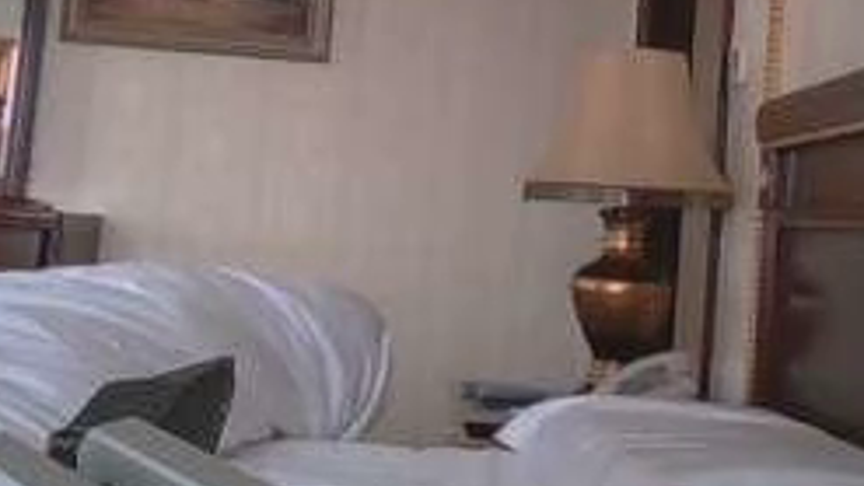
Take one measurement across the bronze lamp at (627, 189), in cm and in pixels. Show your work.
Physical size ≈ 53.1 cm
Edge pixels: (584, 64), (670, 315)
Size in the image = sqrt((670 - 584)^2 + (315 - 64)^2) = 265 px
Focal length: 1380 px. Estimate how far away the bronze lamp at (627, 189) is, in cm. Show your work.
Depth = focal length * physical size / size in the image = 1380 * 53.1 / 265 = 276.5 cm
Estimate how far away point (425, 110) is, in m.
4.000
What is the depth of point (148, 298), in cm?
172.6
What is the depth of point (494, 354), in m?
3.928
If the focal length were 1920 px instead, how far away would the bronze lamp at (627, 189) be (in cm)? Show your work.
Depth = focal length * physical size / size in the image = 1920 * 53.1 / 265 = 384.7 cm
